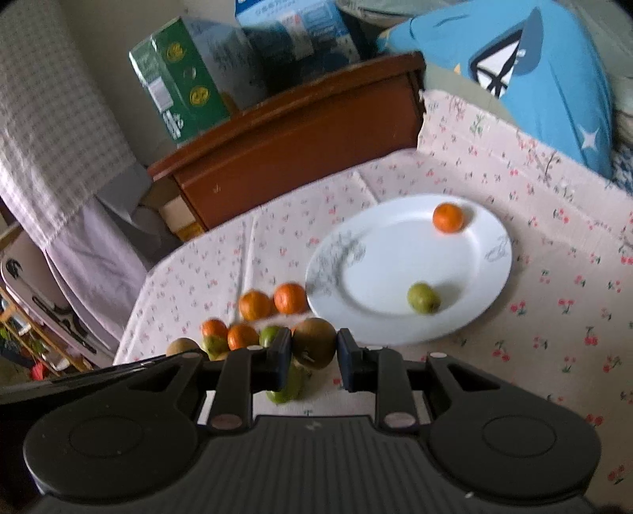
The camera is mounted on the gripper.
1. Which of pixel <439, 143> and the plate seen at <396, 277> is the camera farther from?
I'd go with pixel <439, 143>.
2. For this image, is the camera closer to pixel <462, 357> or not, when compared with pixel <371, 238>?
Yes.
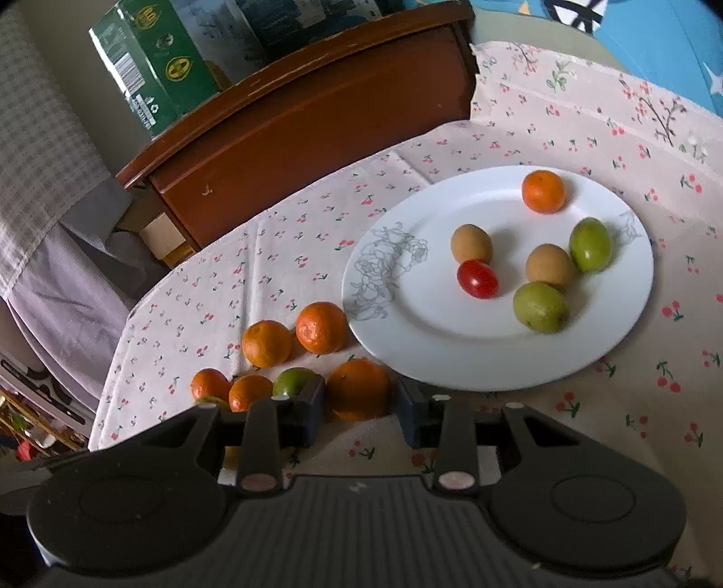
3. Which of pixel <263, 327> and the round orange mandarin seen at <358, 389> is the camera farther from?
I'd go with pixel <263, 327>.
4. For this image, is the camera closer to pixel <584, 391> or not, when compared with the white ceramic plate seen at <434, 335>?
Yes.
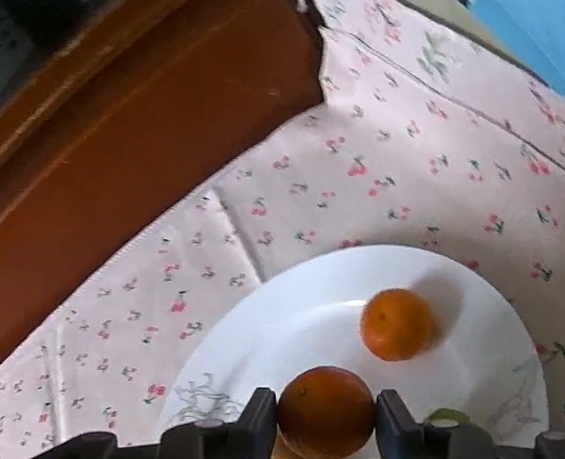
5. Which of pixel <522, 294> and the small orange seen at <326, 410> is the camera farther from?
I'd go with pixel <522, 294>.
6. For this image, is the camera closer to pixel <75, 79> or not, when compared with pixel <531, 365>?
No.
